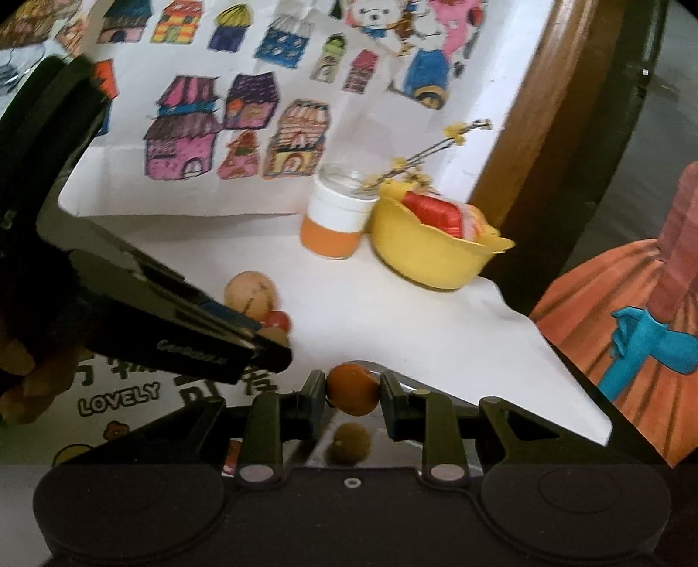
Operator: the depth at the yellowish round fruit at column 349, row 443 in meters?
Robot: Looking through the camera, the yellowish round fruit at column 349, row 443 is about 0.196 metres away.
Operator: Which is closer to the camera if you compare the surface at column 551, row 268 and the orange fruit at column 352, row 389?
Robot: Between the surface at column 551, row 268 and the orange fruit at column 352, row 389, the one closer to the camera is the orange fruit at column 352, row 389.
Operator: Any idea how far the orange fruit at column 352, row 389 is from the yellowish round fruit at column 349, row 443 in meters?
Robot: Between the orange fruit at column 352, row 389 and the yellowish round fruit at column 349, row 443, the distance is 0.078 metres.
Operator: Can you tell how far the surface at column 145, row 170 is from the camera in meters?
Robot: Judging by eye, the surface at column 145, row 170 is 0.260 metres from the camera.
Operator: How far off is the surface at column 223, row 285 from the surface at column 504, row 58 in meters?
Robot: Between the surface at column 504, row 58 and the surface at column 223, row 285, the distance is 0.584 metres.
